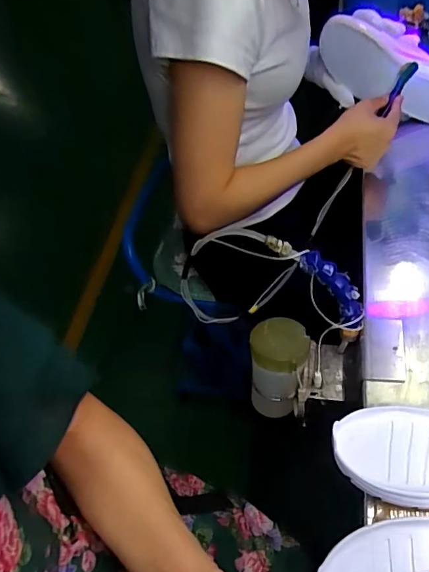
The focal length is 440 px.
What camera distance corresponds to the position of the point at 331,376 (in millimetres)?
532

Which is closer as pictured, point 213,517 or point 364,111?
point 213,517

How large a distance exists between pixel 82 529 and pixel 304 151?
53.4 centimetres

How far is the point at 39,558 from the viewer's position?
264mm

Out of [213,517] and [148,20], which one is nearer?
[213,517]

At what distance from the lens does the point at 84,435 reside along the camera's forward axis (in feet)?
1.29

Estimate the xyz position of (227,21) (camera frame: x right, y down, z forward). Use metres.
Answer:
(0.019, -0.250, 0.492)

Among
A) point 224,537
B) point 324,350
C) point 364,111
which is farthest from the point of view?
point 364,111

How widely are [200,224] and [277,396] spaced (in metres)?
0.26

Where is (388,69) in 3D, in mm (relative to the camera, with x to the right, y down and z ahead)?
(284, -336, 748)

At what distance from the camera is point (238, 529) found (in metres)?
0.46

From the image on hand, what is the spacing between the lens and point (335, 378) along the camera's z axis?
52.9cm

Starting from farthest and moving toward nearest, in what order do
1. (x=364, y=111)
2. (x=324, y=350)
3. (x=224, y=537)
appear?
1. (x=364, y=111)
2. (x=324, y=350)
3. (x=224, y=537)

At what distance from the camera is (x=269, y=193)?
0.65m

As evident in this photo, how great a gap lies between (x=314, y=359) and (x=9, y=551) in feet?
1.31

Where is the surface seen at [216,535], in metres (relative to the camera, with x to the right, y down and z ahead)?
(0.001, 0.269, 0.440)

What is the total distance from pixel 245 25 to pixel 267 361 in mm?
348

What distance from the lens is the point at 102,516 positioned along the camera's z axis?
1.159 feet

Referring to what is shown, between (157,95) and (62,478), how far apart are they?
52.5cm

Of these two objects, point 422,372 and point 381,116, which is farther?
point 381,116

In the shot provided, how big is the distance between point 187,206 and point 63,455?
36.2 cm

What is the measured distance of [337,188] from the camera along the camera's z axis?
2.300 feet

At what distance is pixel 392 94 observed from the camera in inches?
27.93
